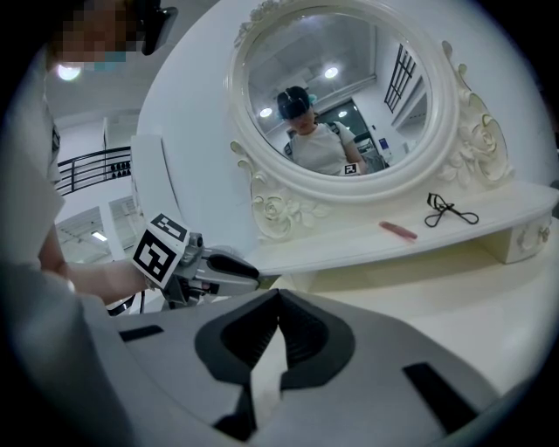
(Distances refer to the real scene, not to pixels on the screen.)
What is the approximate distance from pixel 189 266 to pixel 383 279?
12.69 inches

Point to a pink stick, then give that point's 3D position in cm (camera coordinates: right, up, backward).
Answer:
(397,229), at (17.6, -0.7, -16.1)

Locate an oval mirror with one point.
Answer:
[341, 96]

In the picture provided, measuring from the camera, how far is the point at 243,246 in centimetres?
52.9

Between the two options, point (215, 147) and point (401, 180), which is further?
point (215, 147)

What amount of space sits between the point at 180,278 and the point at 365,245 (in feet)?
0.88

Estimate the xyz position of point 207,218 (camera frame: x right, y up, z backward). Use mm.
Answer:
(-382, 29, -631)

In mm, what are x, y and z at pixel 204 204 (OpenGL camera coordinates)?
(-382, 98, -603)

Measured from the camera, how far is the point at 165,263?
12.7 centimetres

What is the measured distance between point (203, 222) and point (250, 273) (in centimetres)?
57.4

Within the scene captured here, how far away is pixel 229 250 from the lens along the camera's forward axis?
568 mm

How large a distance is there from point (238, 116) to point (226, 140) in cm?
12.1

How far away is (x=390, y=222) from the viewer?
0.20 meters

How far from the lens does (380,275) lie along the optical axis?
210 mm

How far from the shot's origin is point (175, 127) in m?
0.59

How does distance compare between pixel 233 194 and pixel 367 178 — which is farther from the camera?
pixel 233 194

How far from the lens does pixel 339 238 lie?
245 millimetres

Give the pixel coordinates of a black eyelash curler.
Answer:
[445, 207]

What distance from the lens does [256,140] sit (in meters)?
0.29

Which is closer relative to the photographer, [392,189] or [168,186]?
[392,189]
